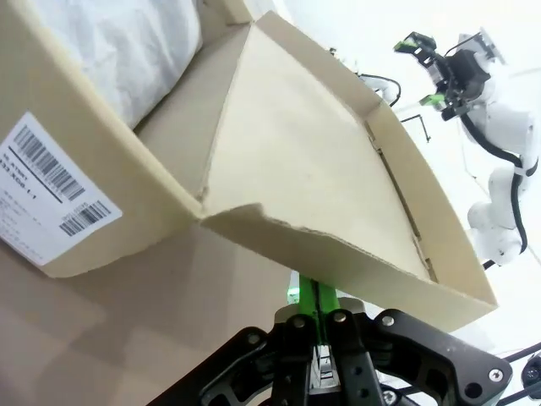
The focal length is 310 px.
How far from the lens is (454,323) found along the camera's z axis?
177 mm

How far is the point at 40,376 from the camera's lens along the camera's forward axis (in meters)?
0.116

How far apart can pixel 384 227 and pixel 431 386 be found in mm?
158

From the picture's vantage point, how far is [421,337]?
8.6 cm

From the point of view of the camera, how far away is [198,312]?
27.4 cm

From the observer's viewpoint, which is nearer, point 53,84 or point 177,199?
point 53,84

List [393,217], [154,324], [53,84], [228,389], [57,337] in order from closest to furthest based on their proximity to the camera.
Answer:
[53,84]
[228,389]
[57,337]
[154,324]
[393,217]

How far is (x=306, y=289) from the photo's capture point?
132mm

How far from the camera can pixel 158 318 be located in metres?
0.225

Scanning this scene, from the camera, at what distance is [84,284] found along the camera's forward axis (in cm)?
17.1

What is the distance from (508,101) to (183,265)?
2.016ft

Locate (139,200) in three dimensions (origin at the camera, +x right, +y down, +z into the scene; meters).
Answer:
(-0.043, -0.003, 0.094)

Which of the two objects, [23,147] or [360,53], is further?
[360,53]

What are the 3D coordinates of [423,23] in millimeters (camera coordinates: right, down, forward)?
(1341, -1640, 2137)

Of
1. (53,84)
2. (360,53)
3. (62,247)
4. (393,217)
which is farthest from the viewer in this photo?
(360,53)

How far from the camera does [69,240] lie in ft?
0.360

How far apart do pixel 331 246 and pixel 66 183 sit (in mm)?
96

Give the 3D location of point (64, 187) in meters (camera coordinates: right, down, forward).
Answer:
(-0.071, -0.007, 0.088)

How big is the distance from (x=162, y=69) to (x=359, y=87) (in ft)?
0.953

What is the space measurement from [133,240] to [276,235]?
0.054 metres

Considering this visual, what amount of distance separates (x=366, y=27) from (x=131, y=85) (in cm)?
273.5

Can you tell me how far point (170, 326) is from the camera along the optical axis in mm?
234

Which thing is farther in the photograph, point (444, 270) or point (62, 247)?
point (444, 270)
